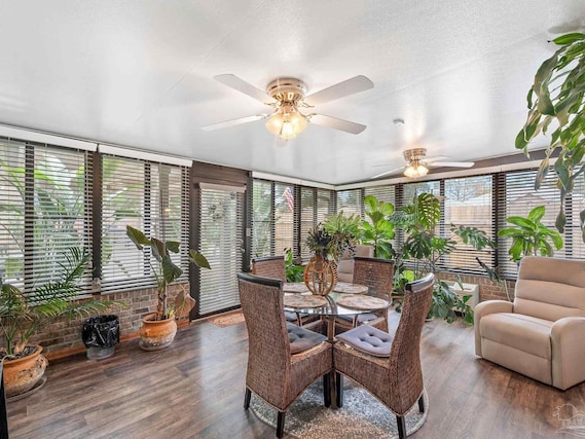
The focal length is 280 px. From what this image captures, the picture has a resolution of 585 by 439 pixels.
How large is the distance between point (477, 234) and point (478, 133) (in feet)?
5.29

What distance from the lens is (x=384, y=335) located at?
2376 mm

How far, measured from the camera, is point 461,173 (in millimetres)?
4617

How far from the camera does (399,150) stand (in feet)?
12.1

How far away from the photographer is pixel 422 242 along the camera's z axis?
12.8ft

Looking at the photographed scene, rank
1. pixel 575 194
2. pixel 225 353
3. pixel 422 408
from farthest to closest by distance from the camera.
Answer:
pixel 575 194 → pixel 225 353 → pixel 422 408

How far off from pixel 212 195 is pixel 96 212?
5.28ft

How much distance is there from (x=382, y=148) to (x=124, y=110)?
290 cm

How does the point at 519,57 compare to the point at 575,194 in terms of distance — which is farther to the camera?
the point at 575,194

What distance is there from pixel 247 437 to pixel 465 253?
4.30m

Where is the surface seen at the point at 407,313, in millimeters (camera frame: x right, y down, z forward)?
(733, 599, 1806)

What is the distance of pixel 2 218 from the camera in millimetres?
2673

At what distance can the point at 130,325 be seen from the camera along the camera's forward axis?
3.52 meters

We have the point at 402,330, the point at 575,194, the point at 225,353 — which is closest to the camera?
the point at 402,330

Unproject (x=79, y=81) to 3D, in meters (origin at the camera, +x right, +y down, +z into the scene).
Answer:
(-1.48, -0.96, 1.86)

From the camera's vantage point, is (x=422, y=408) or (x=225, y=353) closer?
(x=422, y=408)

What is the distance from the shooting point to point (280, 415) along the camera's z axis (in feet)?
6.18

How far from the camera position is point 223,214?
14.9 feet

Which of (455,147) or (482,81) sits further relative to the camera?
(455,147)

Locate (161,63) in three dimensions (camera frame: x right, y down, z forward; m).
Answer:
(-0.81, -0.96, 1.67)

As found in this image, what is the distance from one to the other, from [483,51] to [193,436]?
3032mm

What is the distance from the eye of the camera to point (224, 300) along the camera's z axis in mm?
4516

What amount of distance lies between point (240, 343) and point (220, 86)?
9.36 ft
